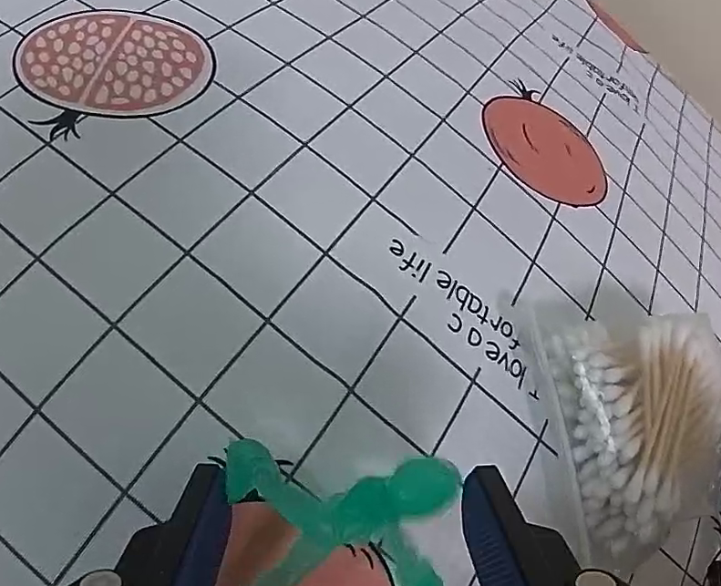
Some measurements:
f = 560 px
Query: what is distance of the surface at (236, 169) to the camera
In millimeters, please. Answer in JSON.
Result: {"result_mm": 168}
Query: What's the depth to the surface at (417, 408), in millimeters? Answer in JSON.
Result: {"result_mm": 154}
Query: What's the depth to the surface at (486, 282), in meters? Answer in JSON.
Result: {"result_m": 0.185}
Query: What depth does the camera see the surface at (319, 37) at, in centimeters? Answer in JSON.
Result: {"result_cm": 21.4}
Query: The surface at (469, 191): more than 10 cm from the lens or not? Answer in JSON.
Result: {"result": true}
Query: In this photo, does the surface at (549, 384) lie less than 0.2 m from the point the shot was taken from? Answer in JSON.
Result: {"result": true}
